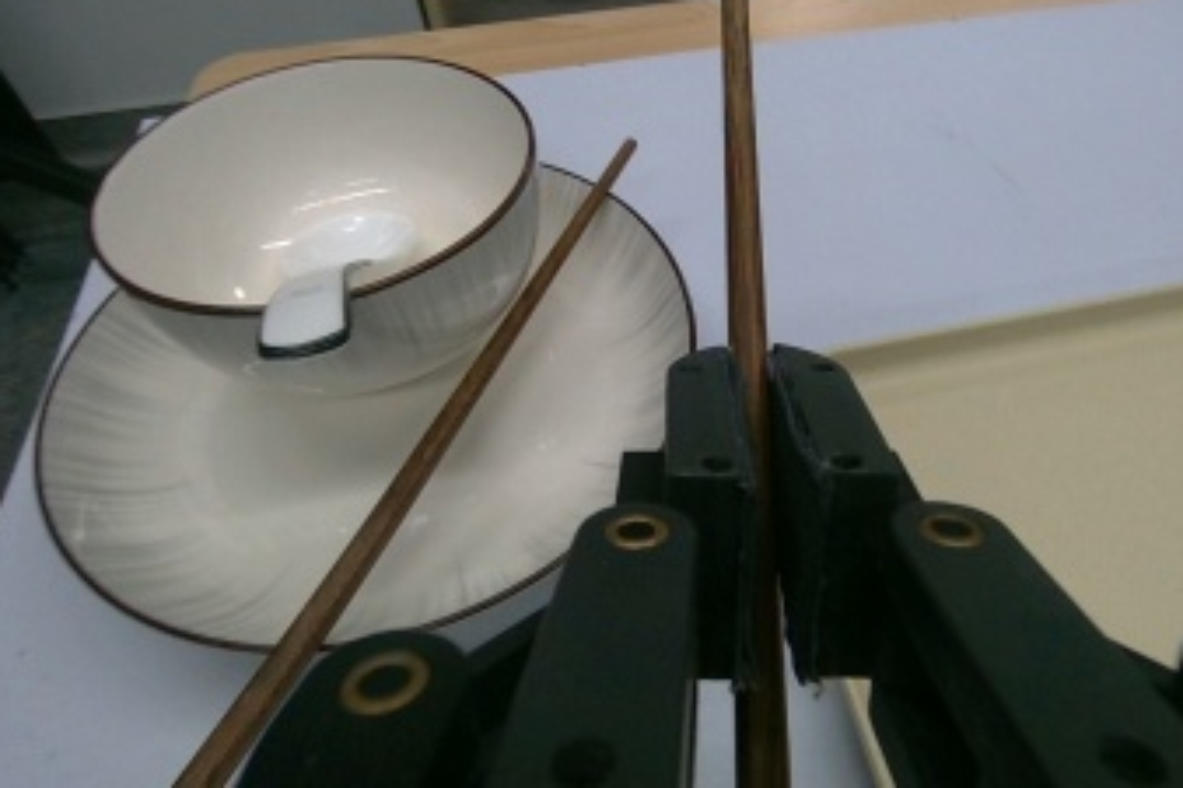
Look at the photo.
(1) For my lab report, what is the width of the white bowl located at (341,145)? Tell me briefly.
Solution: I'd estimate 11.2 centimeters.
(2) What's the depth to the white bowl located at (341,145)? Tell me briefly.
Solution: 24.3 centimeters or so.
